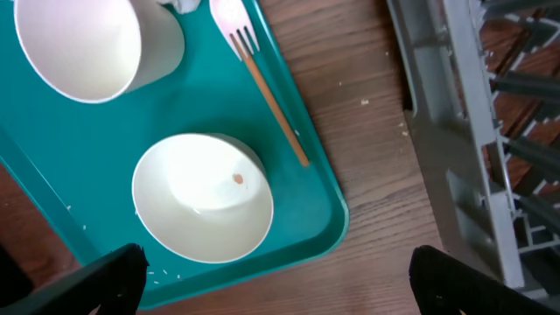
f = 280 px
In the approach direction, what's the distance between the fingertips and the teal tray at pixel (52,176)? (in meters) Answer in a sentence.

The forward distance from the fingertips along the gripper's axis to the teal tray at pixel (52,176) is 0.189 meters.

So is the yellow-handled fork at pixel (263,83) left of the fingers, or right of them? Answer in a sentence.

Relative to the gripper, the yellow-handled fork at pixel (263,83) is on the left.

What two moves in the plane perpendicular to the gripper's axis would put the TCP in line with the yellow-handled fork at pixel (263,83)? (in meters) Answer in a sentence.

The in-plane displacement from the gripper axis to the yellow-handled fork at pixel (263,83) amounts to 0.013 meters left and 0.028 meters up.

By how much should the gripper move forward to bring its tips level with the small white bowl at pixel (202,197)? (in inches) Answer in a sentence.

Measured along the approach axis, the fingertips are short of the small white bowl at pixel (202,197) by 6.6 inches.

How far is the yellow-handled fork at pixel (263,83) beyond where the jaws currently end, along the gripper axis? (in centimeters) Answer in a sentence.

The along-axis distance from the fingertips to the yellow-handled fork at pixel (263,83) works out to 16.7 centimeters.

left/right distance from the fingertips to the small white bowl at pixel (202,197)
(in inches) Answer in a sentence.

Lining my fingers up with the small white bowl at pixel (202,197) takes a sideways move of 3.0 inches left.

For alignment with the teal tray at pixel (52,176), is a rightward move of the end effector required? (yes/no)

no

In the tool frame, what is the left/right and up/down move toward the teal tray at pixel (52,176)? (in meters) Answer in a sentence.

The alignment correction needed for the teal tray at pixel (52,176) in the tool frame is 0.240 meters left and 0.072 meters down.

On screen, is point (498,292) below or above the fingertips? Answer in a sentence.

In the photo, point (498,292) is below the fingertips.

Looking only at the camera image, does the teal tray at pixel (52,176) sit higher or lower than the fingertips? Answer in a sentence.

In the camera image, the teal tray at pixel (52,176) appears higher than the fingertips.

